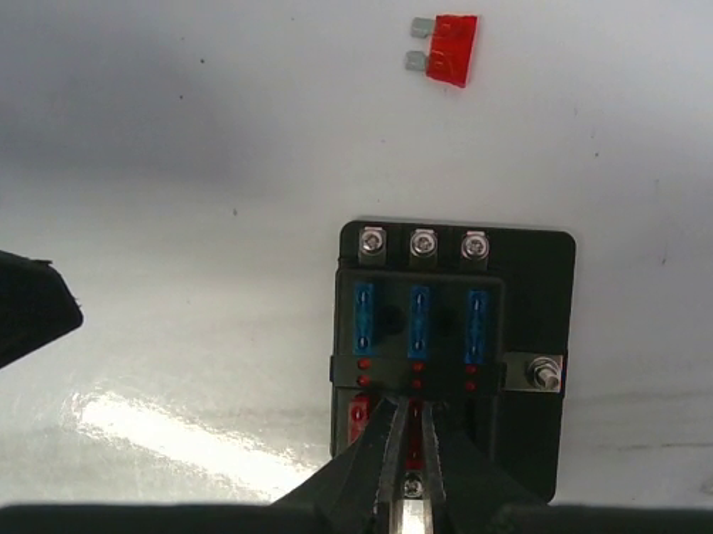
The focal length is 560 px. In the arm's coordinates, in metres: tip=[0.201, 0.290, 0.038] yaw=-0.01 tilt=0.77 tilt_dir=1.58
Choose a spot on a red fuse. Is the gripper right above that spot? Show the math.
Red fuse: at (450, 34)
Going straight down, the gripper lands at: (407, 392)
Gap right in the image ≈ 0.013 m
Gap up in the image ≈ 0.105 m
Image right, in the arm's axes = (cos(yaw), sin(yaw)) = (cos(-0.01), sin(-0.01)) = (1.000, -0.010)
Image up, in the arm's axes = (-sin(yaw), cos(yaw)) = (0.010, 1.000)
Move = gap right × image right + gap up × image up = 0.013 × (1.000, -0.010) + 0.105 × (0.010, 1.000) = (0.014, 0.105) m
Target = tip + move = (0.201, 0.290) + (0.014, 0.105) = (0.215, 0.395) m
Distance to move = √(0.014² + 0.105²) = 0.106 m
Lined up (within 0.02 m)? 0.106 ≥ 0.02, so no
